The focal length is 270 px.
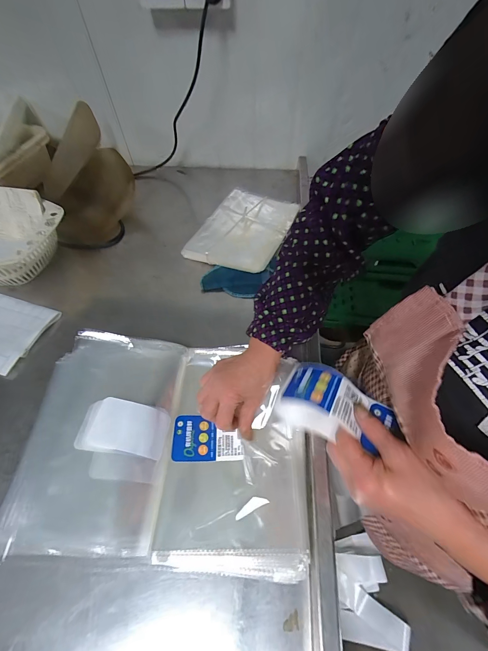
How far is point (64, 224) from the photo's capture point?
23.24 inches

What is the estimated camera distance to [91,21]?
0.620 m

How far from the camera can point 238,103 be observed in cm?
74.5

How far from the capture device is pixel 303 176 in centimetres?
70.7

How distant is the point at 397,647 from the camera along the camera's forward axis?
78.3cm

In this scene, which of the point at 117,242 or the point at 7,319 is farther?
the point at 117,242

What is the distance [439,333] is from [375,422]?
0.121 meters

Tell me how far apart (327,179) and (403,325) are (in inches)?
7.25

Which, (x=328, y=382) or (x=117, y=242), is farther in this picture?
(x=117, y=242)

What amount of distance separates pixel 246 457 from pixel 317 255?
280 mm

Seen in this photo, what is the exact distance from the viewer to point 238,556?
0.309 metres

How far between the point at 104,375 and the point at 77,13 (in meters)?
0.800

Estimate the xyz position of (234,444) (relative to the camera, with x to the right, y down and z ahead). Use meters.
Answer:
(-0.013, 0.164, 0.377)

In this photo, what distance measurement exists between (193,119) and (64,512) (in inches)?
32.67

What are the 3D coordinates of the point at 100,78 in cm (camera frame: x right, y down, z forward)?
(-41.3, -71.1, 78.9)

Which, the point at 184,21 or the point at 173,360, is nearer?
the point at 173,360

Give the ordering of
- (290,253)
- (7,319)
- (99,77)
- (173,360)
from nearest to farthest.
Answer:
(290,253) → (173,360) → (7,319) → (99,77)

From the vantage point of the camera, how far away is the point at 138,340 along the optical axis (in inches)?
16.78

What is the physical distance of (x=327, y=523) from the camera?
0.314 m

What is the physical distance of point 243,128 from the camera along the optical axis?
0.781 metres

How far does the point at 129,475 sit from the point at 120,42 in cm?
91.3

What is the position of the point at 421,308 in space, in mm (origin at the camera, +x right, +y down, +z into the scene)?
(139, -13, 214)

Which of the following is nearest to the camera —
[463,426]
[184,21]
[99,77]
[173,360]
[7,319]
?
[463,426]
